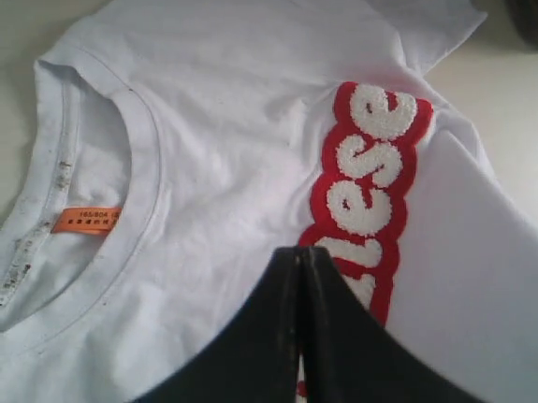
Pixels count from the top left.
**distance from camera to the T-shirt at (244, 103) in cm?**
roughly 31cm

